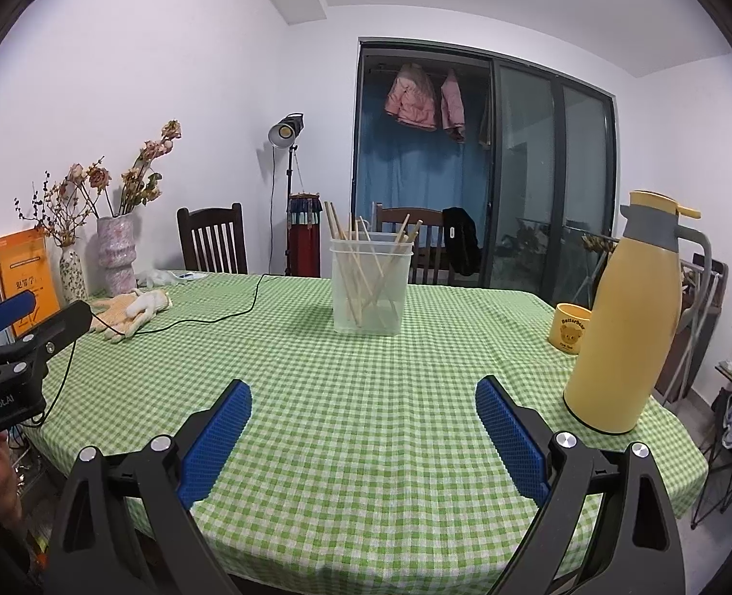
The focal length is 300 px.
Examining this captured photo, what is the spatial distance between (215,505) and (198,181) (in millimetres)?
1397

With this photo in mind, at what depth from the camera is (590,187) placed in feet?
6.280

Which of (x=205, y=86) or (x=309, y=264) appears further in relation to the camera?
(x=309, y=264)

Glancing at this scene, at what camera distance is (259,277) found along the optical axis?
0.901 m

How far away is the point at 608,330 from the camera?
0.279 meters

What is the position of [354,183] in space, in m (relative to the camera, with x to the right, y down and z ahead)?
(-0.088, -0.870, 2.167)

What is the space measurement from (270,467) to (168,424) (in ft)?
0.483

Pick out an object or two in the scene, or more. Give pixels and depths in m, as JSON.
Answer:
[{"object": "small yellow bear-printed mug", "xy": [570, 334], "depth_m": 0.486}]

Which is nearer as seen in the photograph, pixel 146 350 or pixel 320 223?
pixel 146 350

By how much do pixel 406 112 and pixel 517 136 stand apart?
42.07 inches

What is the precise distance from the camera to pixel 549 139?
184.9cm

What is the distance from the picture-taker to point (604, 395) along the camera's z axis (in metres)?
0.276

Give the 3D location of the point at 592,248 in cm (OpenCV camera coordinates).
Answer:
(169.8, -36.7, 173.7)

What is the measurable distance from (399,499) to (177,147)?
4.536ft

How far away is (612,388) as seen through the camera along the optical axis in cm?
26.7

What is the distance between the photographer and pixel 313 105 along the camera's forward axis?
1840 mm

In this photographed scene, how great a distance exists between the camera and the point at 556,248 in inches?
83.66

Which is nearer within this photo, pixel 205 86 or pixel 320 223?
pixel 205 86
